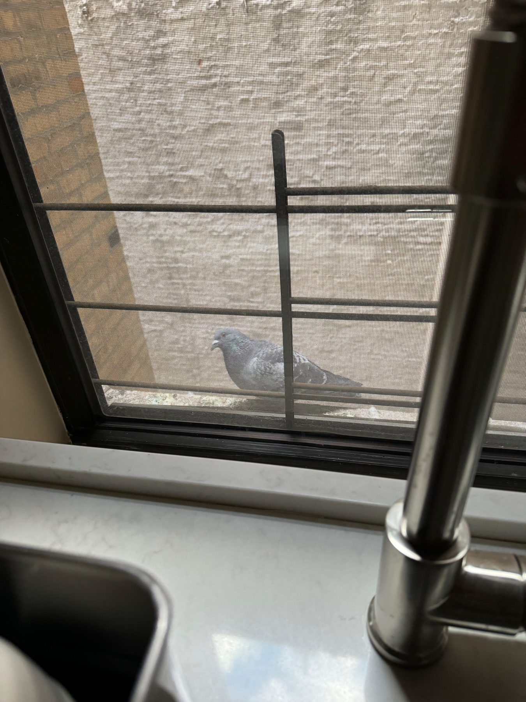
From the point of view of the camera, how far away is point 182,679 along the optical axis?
1.14ft

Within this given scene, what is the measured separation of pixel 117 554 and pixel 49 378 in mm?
575

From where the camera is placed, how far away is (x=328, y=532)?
44 cm

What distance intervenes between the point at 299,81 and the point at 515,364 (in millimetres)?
514

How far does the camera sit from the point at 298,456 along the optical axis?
2.66 feet

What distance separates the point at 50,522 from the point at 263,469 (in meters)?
0.22

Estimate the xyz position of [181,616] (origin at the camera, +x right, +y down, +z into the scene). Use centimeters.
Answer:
(-7, 22, 38)

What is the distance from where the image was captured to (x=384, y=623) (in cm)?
33

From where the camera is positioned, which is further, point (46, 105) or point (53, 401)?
point (53, 401)

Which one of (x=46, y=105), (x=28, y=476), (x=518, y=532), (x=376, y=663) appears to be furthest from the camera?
(x=46, y=105)

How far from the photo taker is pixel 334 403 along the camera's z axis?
0.89 metres

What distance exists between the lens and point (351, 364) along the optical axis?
0.83 metres

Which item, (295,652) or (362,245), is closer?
(295,652)

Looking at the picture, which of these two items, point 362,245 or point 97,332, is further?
point 97,332

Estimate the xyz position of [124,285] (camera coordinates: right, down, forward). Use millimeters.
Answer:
(-249, -117, 840)

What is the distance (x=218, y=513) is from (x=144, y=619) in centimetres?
11

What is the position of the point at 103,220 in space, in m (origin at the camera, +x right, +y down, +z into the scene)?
(-0.26, -0.21, 0.77)

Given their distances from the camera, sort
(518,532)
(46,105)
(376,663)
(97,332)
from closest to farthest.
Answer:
1. (376,663)
2. (518,532)
3. (46,105)
4. (97,332)

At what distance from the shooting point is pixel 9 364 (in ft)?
2.69

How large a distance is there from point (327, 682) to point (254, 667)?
0.05m

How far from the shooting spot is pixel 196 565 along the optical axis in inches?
16.4

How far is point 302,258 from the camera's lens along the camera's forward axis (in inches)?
29.7

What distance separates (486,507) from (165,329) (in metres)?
0.62
